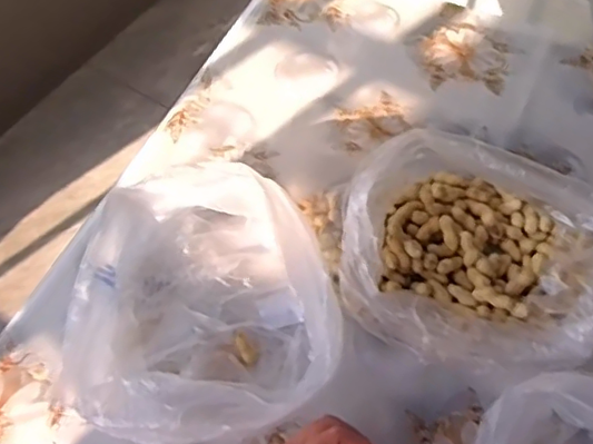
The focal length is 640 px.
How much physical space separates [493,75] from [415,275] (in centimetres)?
28.0

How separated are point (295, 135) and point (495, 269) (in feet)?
0.79

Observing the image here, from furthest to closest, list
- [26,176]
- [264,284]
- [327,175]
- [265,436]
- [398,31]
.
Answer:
[26,176] > [398,31] > [327,175] > [264,284] > [265,436]

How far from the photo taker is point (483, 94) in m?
0.68

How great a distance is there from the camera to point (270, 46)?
731 millimetres

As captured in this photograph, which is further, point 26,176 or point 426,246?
point 26,176

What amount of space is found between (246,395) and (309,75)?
1.274 ft

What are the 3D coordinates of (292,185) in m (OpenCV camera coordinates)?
(-0.005, -0.036, 0.632)

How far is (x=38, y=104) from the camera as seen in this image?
55.81 inches

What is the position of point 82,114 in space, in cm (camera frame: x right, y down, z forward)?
(-46.8, -23.6, 138.4)

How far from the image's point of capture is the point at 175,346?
497 mm

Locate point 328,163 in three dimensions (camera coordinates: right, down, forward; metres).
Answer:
(0.032, -0.059, 0.638)

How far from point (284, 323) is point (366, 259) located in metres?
0.10

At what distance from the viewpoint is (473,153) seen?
1.663 feet

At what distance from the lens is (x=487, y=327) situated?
0.49 m

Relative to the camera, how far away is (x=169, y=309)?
21.31 inches

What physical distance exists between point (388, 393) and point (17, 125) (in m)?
1.17

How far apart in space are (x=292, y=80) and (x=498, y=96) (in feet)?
0.73

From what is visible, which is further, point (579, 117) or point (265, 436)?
point (579, 117)

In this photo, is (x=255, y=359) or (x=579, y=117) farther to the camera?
(x=579, y=117)

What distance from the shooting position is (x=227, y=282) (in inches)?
21.95

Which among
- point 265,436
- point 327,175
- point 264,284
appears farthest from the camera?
point 327,175

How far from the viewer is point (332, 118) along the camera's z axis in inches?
26.27
